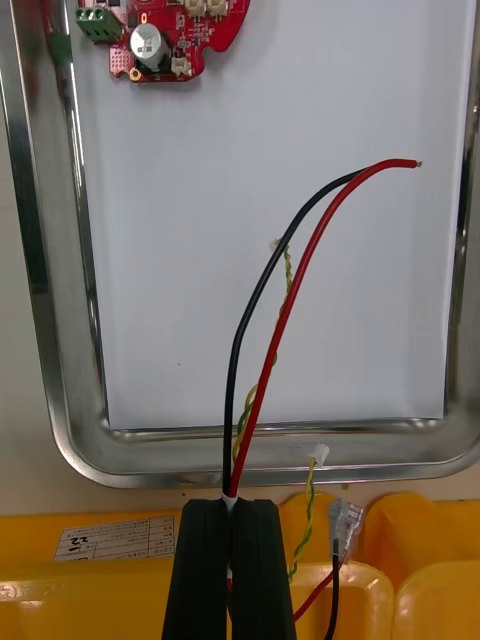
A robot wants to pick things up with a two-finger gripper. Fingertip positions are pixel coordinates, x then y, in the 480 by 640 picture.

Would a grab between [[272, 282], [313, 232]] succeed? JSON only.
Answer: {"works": false, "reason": "too_narrow"}

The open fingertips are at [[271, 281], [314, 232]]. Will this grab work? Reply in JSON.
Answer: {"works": false, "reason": "too_narrow"}

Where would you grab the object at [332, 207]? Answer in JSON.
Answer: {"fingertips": [[257, 241], [320, 278]]}

